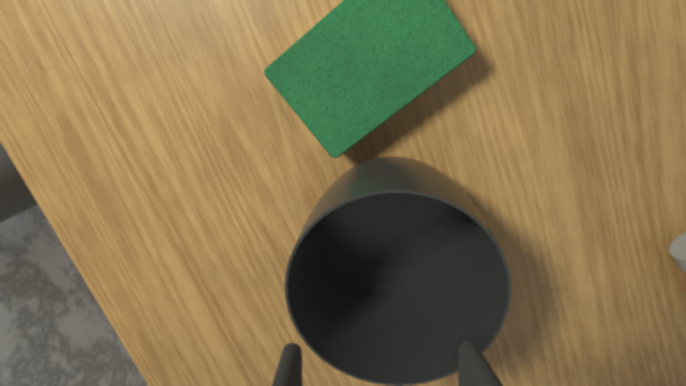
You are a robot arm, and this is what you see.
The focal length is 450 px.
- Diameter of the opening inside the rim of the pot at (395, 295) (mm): 121 millimeters
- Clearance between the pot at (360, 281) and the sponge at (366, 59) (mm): 12 millimeters
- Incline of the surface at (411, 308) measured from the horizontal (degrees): 83 degrees
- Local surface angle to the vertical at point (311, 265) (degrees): 5 degrees
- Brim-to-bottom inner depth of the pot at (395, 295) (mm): 89 millimeters
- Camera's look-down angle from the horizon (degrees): 70 degrees
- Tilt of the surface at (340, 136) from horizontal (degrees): 0 degrees
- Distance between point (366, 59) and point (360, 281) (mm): 168 millimeters
